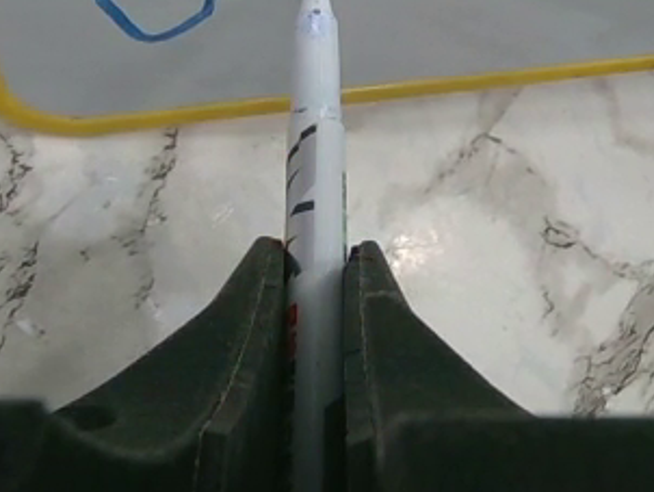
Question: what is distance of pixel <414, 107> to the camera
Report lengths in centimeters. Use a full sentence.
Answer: Pixel <414, 107> lies at roughly 23.0 cm from the camera.

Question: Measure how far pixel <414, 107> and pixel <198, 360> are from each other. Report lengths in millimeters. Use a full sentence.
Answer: distance from pixel <414, 107> to pixel <198, 360> is roughly 149 mm

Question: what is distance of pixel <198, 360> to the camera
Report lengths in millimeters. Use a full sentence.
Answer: The camera sees pixel <198, 360> at a depth of 95 mm.

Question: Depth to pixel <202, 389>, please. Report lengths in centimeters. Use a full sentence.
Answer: The camera is separated from pixel <202, 389> by 8.8 cm.

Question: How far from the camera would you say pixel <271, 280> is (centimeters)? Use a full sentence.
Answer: The z-distance from the camera to pixel <271, 280> is 12.4 cm.

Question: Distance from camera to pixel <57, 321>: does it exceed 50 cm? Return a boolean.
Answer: false

